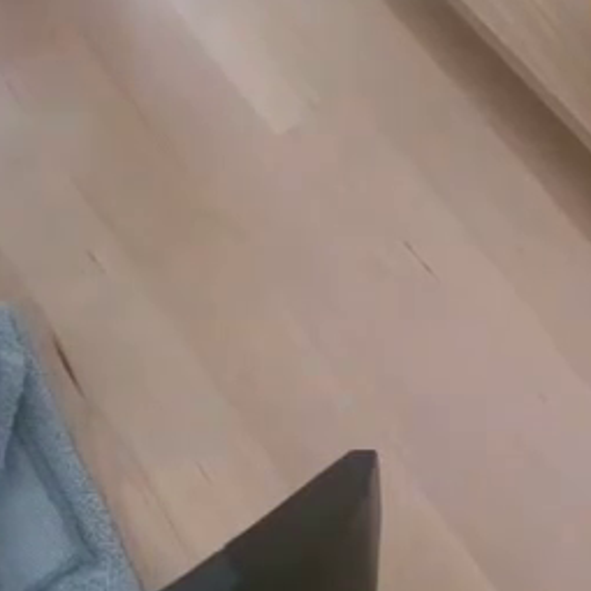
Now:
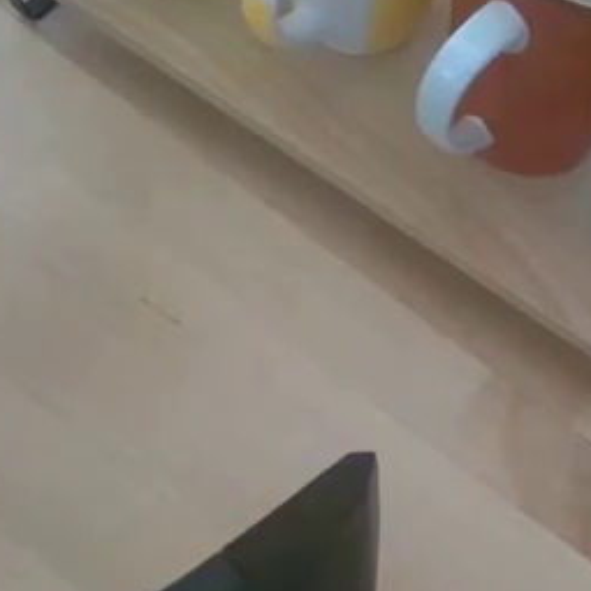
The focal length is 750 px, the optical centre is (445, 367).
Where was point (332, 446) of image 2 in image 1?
[546, 426]
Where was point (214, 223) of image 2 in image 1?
[484, 186]
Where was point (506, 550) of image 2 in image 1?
out of view
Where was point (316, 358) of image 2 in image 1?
[550, 338]
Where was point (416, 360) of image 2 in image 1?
out of view
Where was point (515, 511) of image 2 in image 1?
out of view
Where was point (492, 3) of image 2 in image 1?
out of view
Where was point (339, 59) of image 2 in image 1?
out of view
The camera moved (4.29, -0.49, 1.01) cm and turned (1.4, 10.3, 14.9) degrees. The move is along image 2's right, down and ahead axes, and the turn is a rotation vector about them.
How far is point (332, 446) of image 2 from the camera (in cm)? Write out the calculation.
Match in image 1: (546, 426)
Lens distortion: small
Without the rotation = (546, 426) rotated by (-1.4, -10.3, -14.9) degrees = (426, 433)
Disparity in x = 426 − 332 = 94 px
Pixels from centre = 426 − 445 = -19 px
Depth = (focal length × move right − pixels from centre × move ahead) ÷ disparity = (750 × 4.29 − (-19) × 1.01) ÷ 94 = (3217.5 − (-19.19)) ÷ 94 = 3236.69 ÷ 94 = 34.4 cm
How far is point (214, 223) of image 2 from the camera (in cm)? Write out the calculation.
Match in image 1: (484, 186)
Lens distortion: small
Without the rotation = (484, 186) rotated by (-1.4, -10.3, -14.9) degrees = (304, 217)
Disparity in x = 304 − 214 = 90 px
Pixels from centre = 304 − 445 = -141 px
Depth = (focal length × move right − pixels from centre × move ahead) ÷ disparity = (750 × 4.29 − (-141) × 1.01) ÷ 90 = (3217.5 − (-142.41)) ÷ 90 = 3359.91 ÷ 90 = 37.3 cm
